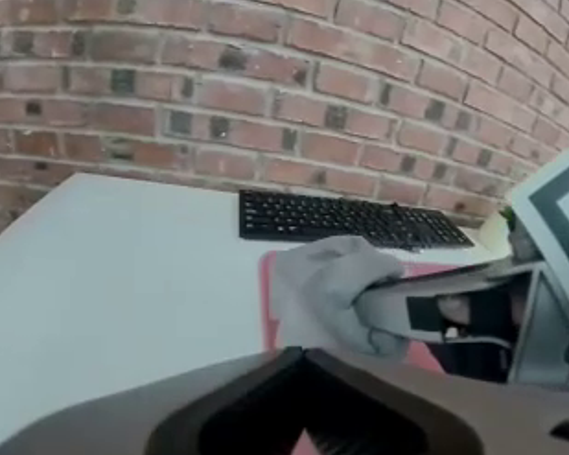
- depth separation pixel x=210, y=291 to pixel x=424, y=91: 15 centimeters.
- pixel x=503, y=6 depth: 35 centimeters.
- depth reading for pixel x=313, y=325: 18 centimeters.
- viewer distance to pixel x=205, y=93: 41 centimeters.
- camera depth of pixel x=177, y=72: 39 centimeters.
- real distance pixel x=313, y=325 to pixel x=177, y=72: 41 centimeters.
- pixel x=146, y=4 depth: 32 centimeters.
